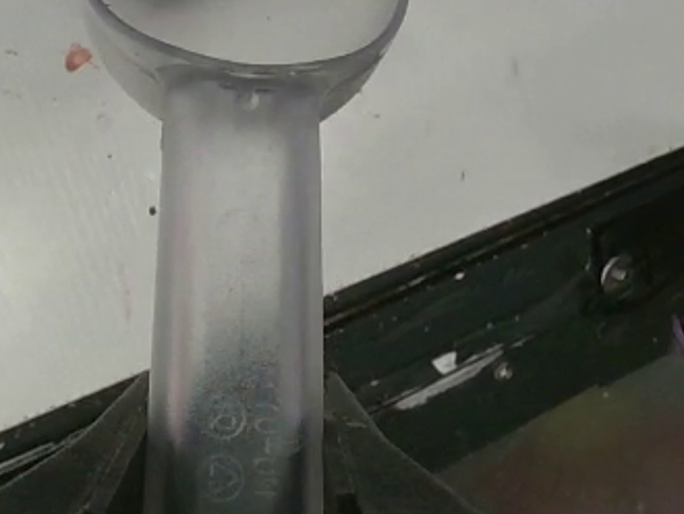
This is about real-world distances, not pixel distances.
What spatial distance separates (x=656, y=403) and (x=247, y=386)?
1.761 feet

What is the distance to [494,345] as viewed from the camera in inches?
20.22

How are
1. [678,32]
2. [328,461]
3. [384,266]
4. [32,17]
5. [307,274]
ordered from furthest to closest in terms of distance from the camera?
[678,32] → [384,266] → [32,17] → [307,274] → [328,461]

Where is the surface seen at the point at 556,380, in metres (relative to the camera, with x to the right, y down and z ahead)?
(0.140, 0.082, 0.544)

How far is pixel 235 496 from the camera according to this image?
111 millimetres

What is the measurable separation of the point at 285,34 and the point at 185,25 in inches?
0.64

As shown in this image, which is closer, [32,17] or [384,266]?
[32,17]

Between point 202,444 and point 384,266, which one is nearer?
point 202,444

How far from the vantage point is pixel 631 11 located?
49.3cm

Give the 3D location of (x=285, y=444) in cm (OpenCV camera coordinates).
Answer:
(-0.8, 2.7, 11.6)

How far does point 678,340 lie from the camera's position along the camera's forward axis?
0.585m

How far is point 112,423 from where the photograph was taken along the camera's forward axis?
0.113 meters

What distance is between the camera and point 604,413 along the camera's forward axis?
1.877ft

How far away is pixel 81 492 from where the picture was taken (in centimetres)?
8.7

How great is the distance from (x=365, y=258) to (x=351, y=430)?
0.345m

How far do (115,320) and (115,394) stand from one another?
0.041 meters

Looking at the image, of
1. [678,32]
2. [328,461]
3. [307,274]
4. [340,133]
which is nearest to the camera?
[328,461]

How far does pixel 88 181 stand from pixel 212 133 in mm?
267

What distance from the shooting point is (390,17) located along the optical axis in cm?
14.3

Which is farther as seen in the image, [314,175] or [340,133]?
[340,133]

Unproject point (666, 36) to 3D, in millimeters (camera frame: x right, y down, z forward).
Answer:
(195, -133, 510)

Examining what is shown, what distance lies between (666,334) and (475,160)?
21.2cm

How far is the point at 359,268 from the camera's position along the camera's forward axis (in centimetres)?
45.6
